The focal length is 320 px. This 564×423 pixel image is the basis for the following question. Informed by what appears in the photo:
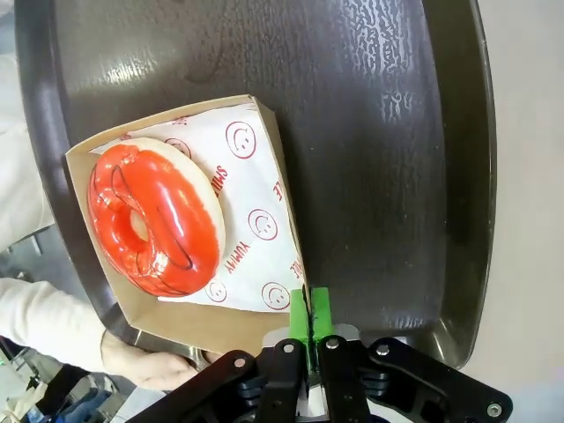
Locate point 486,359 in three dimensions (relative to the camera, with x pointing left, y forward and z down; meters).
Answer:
(-0.342, 0.418, 0.241)

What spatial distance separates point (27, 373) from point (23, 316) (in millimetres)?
5109

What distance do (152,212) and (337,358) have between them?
0.106 meters

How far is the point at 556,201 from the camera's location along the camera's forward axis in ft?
0.977

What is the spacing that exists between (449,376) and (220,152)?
0.138m

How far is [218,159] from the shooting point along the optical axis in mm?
157

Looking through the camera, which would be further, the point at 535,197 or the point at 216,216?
the point at 535,197

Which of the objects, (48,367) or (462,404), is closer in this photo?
(462,404)

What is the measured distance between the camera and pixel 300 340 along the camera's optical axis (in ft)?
0.378

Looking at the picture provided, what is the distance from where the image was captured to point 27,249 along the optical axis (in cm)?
224.6

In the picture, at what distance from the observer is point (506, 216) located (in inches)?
12.91

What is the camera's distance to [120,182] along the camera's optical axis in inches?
5.89

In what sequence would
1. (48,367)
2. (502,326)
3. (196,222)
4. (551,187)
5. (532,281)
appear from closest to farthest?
(196,222) < (551,187) < (532,281) < (502,326) < (48,367)

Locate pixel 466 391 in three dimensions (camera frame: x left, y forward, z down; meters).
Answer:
(-0.055, 0.073, 0.052)

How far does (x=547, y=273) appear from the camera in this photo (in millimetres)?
334

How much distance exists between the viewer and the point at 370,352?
0.330ft

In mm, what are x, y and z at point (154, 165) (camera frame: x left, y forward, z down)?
(59, 140, -24)

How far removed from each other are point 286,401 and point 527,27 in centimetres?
40.0

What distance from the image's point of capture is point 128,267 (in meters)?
0.166

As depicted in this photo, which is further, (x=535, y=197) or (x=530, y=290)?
(x=530, y=290)

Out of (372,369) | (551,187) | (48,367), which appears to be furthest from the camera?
(48,367)

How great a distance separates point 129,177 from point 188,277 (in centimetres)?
5.9

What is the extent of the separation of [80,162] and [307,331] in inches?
6.90
